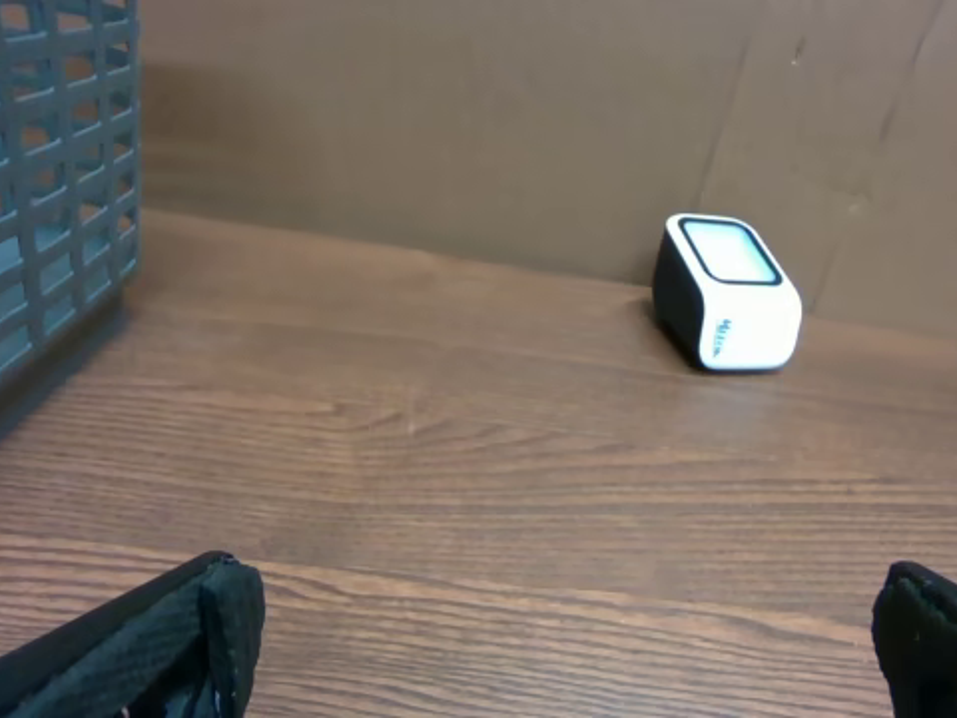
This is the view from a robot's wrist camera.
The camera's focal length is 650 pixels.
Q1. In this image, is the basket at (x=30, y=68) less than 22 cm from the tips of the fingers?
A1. no

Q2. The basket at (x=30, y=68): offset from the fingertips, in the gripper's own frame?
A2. 23.2 cm to the left / 6.3 cm up / 23.7 cm forward

